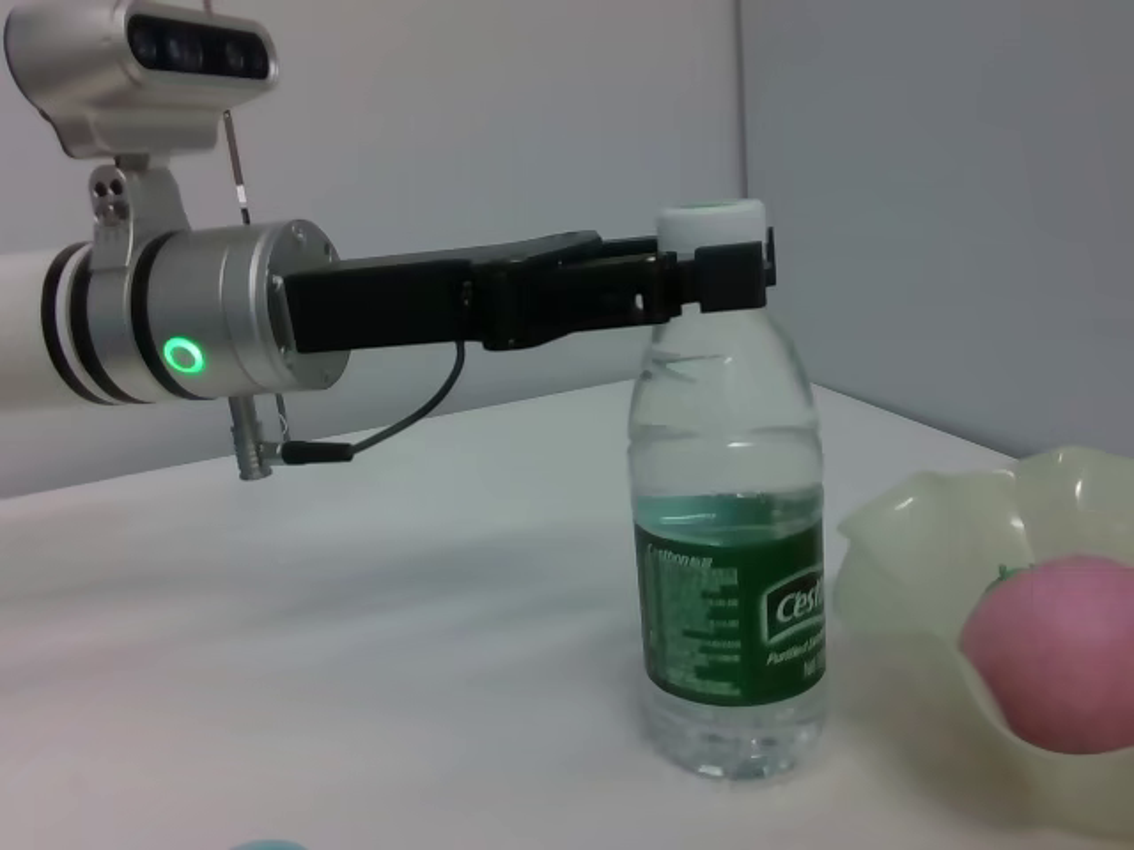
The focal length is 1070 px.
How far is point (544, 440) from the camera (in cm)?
68.1
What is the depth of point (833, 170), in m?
0.685
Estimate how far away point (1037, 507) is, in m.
0.425
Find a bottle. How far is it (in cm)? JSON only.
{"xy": [727, 455], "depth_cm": 30.7}
